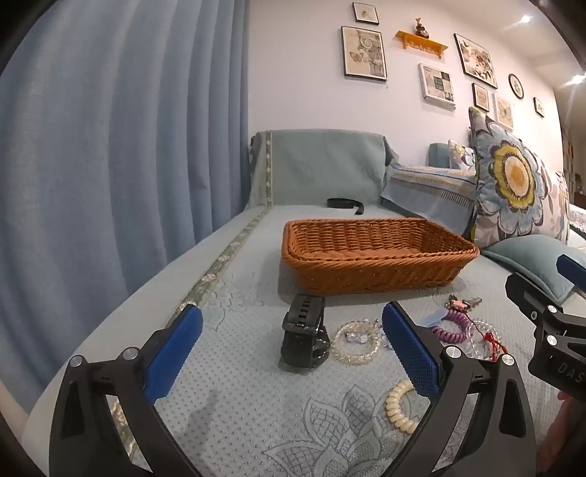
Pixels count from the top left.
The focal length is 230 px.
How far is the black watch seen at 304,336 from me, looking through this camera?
~6.0 inches
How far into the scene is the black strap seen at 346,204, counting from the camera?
~43.3 inches
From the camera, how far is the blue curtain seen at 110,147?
~12.5 inches
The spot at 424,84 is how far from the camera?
~44.1 inches
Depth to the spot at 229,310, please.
~10.3 inches
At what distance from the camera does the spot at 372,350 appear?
~7.3 inches
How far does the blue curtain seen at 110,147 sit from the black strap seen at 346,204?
~40.0 inches
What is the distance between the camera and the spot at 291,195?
~47.8 inches
